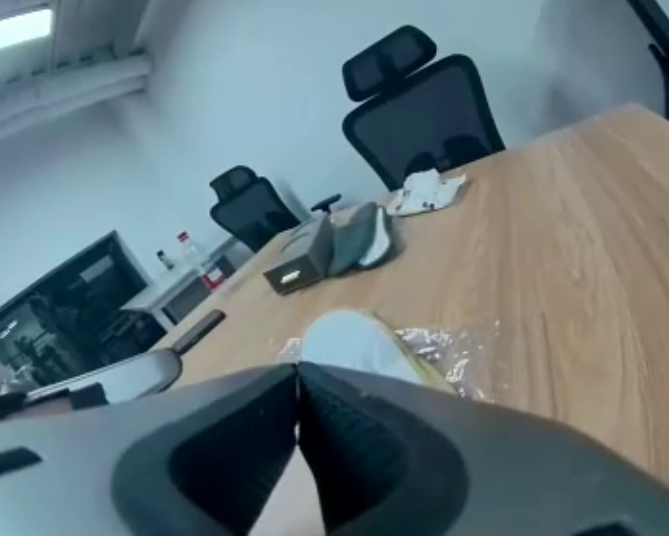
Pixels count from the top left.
- Which object lies further away from the lens, the spot at (172, 208) or the spot at (270, 4)?
= spot at (172, 208)
- which one closer to camera, the spot at (331, 18) or the spot at (262, 116)?
= spot at (331, 18)
- Please identify which of the spot at (229, 6) and the spot at (448, 62) is nearest the camera.
= spot at (448, 62)
